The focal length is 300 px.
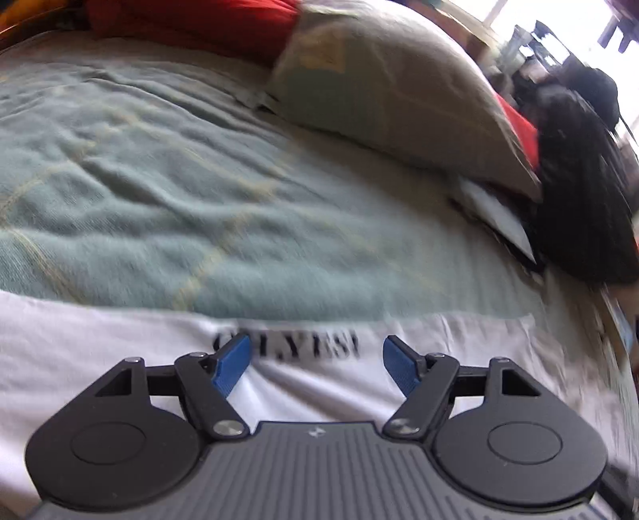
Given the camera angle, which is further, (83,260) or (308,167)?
(308,167)

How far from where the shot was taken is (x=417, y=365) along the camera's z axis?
0.103 metres

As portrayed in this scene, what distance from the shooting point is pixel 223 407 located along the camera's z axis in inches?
2.71

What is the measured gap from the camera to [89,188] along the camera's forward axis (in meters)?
0.159

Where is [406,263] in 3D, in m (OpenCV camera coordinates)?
(0.076, -0.006, 0.244)

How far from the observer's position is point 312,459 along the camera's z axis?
0.050 m

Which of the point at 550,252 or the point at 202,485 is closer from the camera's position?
the point at 202,485

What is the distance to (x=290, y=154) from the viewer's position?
0.275 m

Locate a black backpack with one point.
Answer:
[579,180]

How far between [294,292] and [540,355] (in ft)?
0.884

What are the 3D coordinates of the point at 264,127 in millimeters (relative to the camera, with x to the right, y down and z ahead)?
(-55, -152, 289)

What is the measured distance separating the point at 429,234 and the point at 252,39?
42.6 cm

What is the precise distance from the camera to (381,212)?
0.275 meters

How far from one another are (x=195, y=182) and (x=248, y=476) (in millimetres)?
204

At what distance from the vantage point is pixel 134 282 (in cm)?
14.0

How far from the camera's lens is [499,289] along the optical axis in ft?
0.934

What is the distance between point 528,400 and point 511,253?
0.364 meters

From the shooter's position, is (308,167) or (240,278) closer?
(240,278)
